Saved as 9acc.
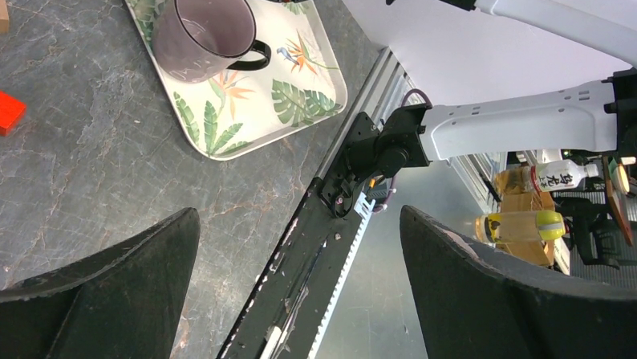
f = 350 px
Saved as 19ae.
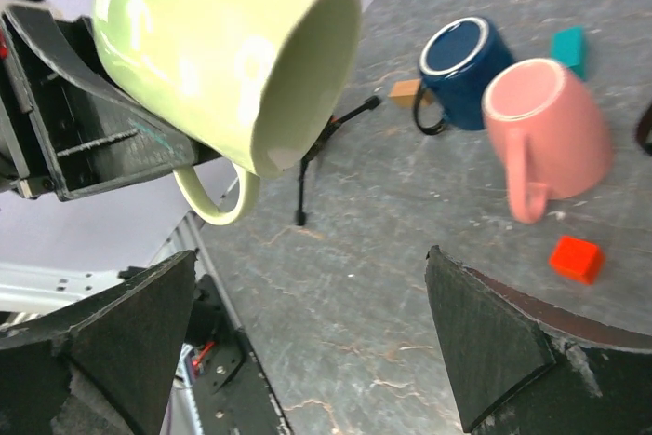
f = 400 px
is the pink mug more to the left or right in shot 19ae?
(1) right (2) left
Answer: 1
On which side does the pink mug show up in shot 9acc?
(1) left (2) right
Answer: 1
